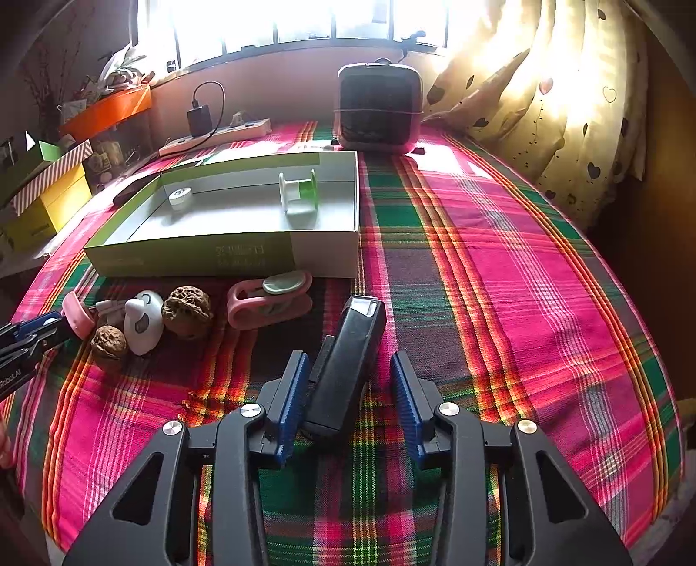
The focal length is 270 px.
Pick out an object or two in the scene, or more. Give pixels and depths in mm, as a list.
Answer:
- heater [379,109]: 287 mm
- green spool [298,192]: 195 mm
- pink winder [270,298]: 133 mm
- open green box [196,261]: 159 mm
- white cap [179,196]: 228 mm

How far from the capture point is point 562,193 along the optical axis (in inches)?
22.70

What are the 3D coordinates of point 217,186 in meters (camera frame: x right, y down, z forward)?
(-0.148, -0.120, 0.265)

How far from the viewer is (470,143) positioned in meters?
0.443

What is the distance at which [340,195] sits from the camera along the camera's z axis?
0.798 ft

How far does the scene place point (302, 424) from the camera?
92 millimetres

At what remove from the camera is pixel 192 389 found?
116 millimetres

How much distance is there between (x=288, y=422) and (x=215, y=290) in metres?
0.120

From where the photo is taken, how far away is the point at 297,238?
14.5 cm

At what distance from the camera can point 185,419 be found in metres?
0.105

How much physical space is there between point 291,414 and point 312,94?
677mm

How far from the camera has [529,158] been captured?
535mm

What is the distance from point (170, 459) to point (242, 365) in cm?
7.9

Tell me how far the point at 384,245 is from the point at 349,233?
58 mm

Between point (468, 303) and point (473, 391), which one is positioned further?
point (468, 303)

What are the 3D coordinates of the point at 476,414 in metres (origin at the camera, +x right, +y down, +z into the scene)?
(0.063, 0.058, 0.108)

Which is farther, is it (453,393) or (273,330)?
(273,330)
